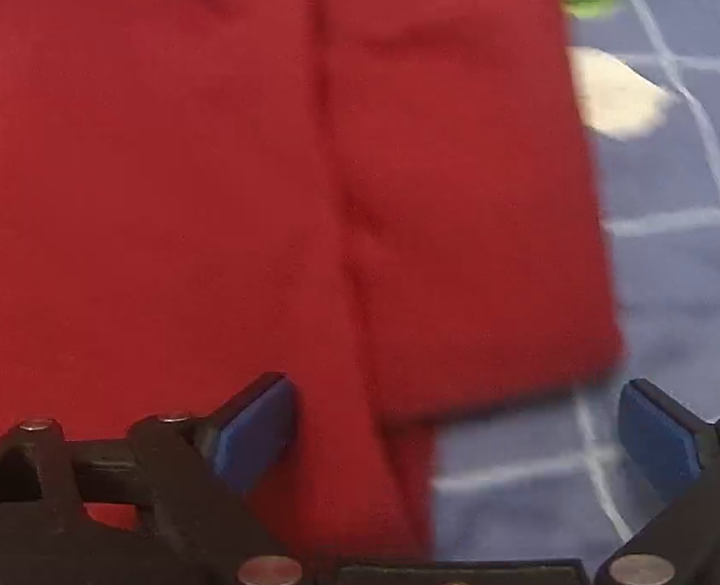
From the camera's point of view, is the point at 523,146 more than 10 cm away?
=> yes
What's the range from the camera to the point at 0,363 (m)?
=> 0.175 m
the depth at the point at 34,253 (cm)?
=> 18.8 cm
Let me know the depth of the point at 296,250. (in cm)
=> 16.9 cm
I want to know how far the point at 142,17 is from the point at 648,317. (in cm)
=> 21.4 cm
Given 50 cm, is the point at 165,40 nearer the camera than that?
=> yes
